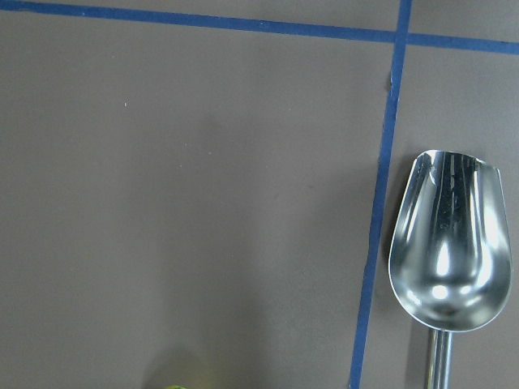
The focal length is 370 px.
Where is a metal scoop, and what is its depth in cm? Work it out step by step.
Position in the image: (449, 255)
Edges: (450, 152), (450, 344)
Size in the image = 344 − 152 = 192 px
True size ≈ 17.5 cm
Distance = focal length × true size / size in the image = 370 × 17.5 / 192 = 33.7 cm
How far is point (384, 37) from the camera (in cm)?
32.6
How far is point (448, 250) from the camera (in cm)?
32.4
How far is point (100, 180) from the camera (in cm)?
35.2
